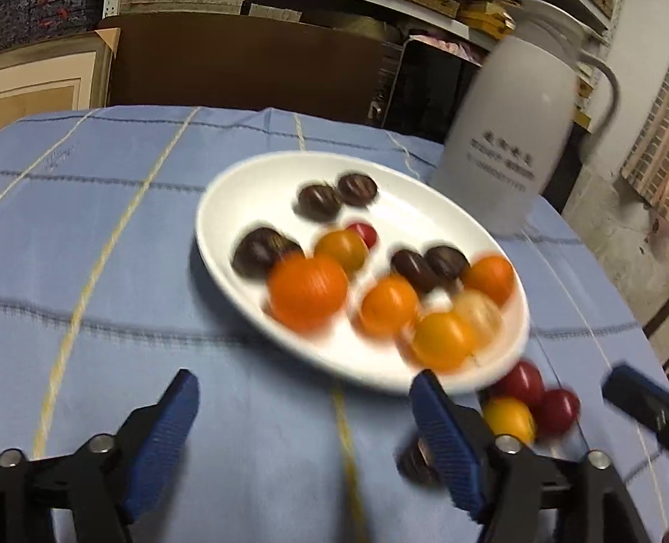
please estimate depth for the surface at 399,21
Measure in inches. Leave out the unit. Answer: 37.9
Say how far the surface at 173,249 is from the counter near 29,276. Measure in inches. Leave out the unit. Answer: 4.4
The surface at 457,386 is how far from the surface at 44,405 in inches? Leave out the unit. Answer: 8.5
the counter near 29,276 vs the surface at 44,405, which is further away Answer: counter near 29,276
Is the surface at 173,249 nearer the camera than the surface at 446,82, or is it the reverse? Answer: surface at 173,249
